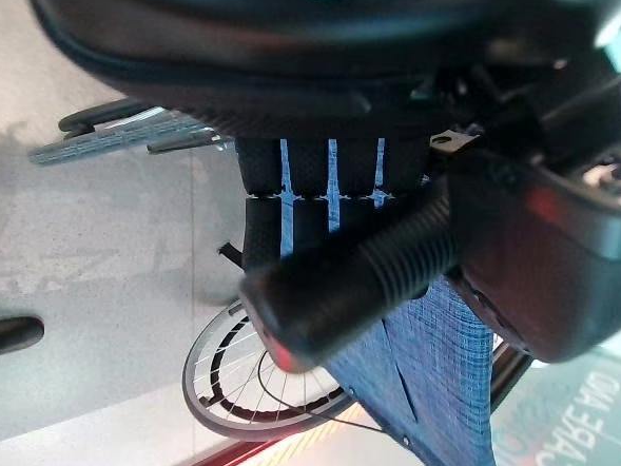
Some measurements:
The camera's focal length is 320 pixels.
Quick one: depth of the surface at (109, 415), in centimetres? 74.8
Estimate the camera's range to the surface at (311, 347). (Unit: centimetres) 7.3
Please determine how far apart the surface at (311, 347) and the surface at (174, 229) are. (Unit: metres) 0.767
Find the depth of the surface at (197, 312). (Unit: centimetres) 84.1
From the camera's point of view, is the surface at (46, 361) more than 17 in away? Yes.
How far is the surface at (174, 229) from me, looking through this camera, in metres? 0.769
